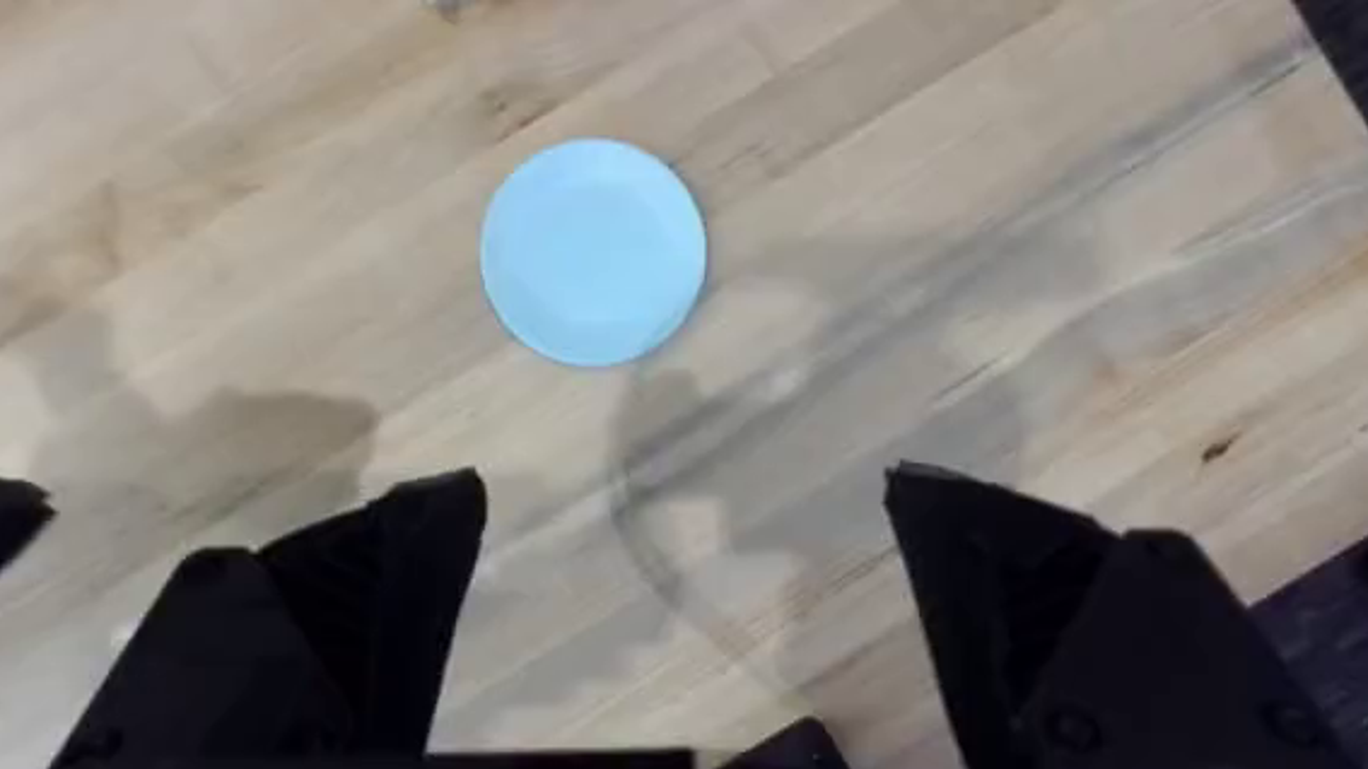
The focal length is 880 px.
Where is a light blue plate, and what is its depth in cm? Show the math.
Pixel: (597, 230)
Opposite edges: (481, 253), (705, 253)
Span in pixels = 705 - 481 = 224 px
Physical span ~ 11.4 cm
Depth = focal length * physical span / span in pixels = 880 * 11.4 / 224 = 44.8 cm
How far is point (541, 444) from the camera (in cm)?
45.6
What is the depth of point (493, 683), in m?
0.457
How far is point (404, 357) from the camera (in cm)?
45.7
